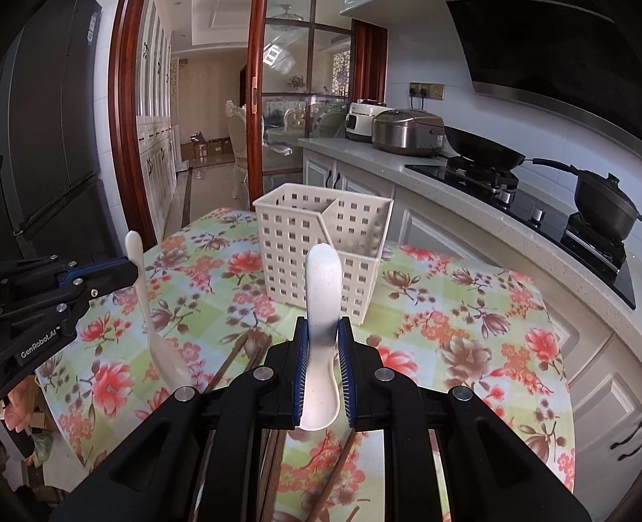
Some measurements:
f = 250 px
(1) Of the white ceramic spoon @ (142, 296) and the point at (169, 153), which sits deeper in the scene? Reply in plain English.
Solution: The point at (169, 153) is the more distant one.
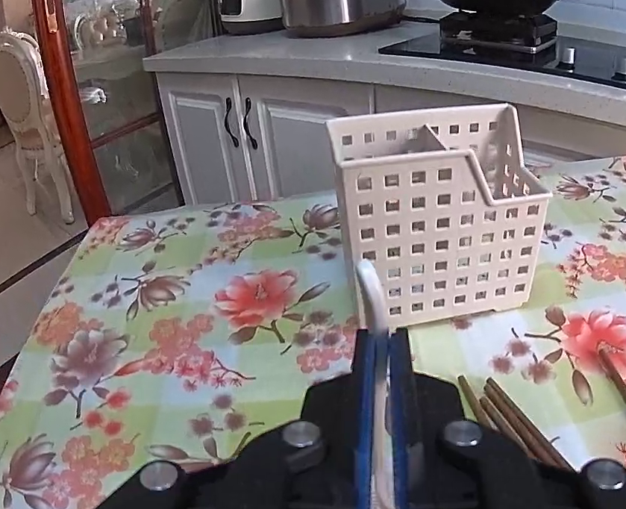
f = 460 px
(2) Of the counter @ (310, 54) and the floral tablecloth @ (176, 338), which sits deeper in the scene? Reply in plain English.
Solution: The counter is the more distant one.
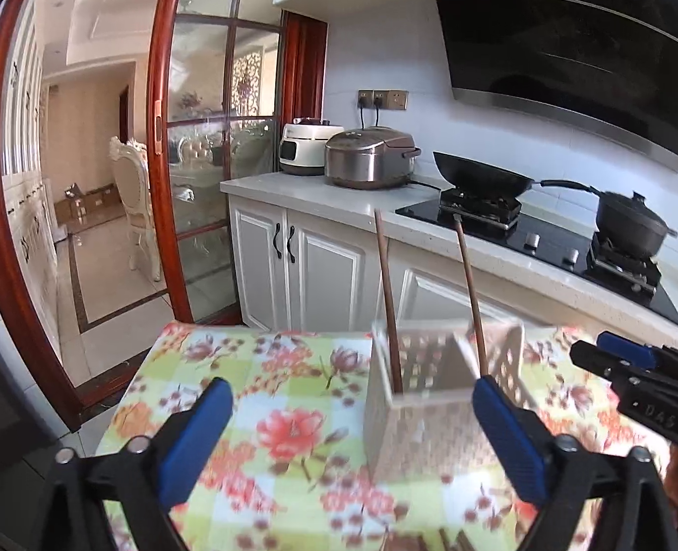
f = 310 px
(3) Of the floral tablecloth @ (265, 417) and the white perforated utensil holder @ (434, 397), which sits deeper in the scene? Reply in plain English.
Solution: The floral tablecloth is the more distant one.
